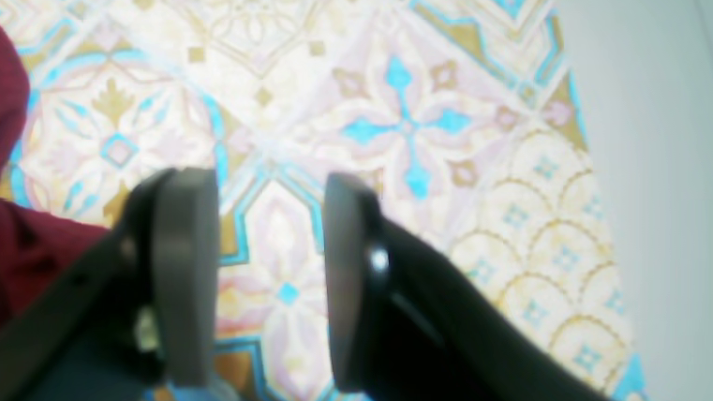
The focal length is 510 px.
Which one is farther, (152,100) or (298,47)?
(298,47)

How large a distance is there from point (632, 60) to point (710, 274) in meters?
0.107

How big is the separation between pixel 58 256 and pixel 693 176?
0.286 m

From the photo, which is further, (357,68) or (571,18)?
(571,18)

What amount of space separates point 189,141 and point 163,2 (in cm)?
6.4

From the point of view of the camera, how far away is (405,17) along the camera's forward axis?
0.250 meters

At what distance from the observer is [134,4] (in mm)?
213

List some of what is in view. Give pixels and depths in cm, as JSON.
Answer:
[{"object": "bare table", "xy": [412, 86], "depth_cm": 24.2}]

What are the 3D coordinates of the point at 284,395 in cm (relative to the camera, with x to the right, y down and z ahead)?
(-2.8, 7.6, 19.3)

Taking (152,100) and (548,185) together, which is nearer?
(152,100)

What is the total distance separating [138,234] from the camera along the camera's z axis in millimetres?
83

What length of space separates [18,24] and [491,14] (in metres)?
0.212

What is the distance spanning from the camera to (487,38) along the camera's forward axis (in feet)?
0.854

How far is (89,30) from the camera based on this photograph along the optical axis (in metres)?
0.204

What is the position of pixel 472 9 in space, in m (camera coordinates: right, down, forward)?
(0.052, -0.089, 0.262)

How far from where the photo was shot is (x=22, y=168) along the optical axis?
183 millimetres

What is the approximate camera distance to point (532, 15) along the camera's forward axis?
0.271 m

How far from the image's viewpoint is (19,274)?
17.2 centimetres
